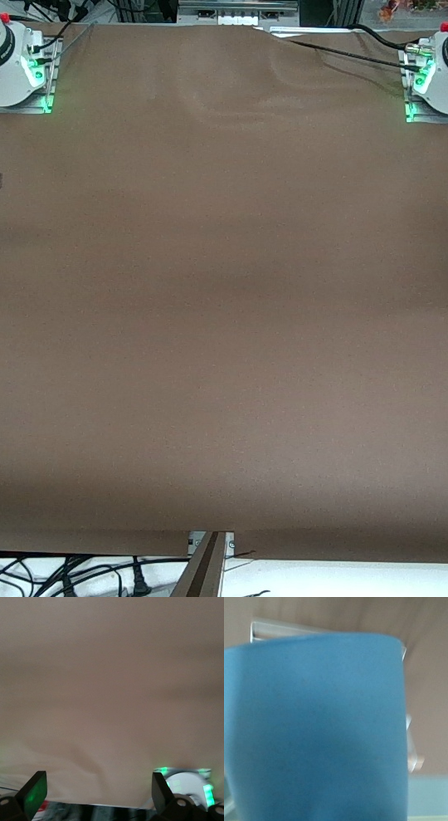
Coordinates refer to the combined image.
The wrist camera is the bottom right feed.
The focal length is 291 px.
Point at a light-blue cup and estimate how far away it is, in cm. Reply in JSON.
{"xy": [311, 774], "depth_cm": 8.9}
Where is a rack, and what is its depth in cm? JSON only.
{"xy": [273, 628], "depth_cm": 39.6}
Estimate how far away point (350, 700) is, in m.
0.086
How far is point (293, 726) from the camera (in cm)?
8.4
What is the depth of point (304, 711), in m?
0.083
